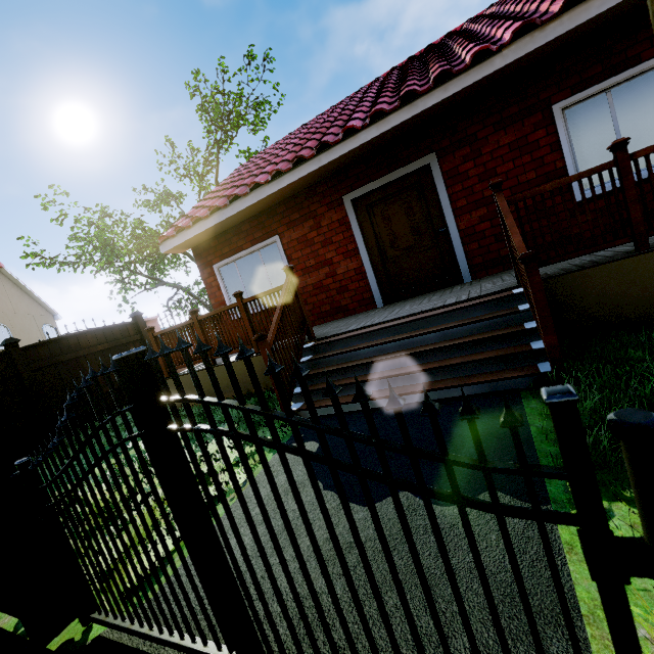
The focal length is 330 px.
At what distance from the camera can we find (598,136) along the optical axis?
4609 mm

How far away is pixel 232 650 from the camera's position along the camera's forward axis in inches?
57.1

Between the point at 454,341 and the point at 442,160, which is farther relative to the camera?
the point at 442,160

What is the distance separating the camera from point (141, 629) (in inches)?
68.2

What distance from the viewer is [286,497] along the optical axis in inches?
102

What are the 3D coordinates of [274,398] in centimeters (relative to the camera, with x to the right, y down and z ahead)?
(-81, 110, 505)

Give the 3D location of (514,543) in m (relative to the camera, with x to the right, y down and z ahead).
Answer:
(0.91, 1.05, 1.59)

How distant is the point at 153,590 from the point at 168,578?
189mm

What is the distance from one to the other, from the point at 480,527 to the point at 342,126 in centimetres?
662

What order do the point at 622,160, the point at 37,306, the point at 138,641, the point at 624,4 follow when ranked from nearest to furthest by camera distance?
1. the point at 138,641
2. the point at 622,160
3. the point at 624,4
4. the point at 37,306

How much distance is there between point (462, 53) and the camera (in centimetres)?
511

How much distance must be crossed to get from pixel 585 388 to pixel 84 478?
316 cm

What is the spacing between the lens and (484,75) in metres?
4.45

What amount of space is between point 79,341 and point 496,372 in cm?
883

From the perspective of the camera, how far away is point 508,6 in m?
6.14

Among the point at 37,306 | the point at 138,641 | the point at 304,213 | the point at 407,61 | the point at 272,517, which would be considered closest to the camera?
the point at 138,641

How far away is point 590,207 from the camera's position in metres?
4.81

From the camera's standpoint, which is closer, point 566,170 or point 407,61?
point 566,170

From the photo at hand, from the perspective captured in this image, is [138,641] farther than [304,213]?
No

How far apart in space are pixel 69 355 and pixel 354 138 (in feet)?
25.2

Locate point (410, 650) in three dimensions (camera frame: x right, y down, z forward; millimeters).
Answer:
(336, 1305, 1319)

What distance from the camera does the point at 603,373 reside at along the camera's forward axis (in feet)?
8.68

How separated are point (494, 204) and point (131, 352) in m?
5.71
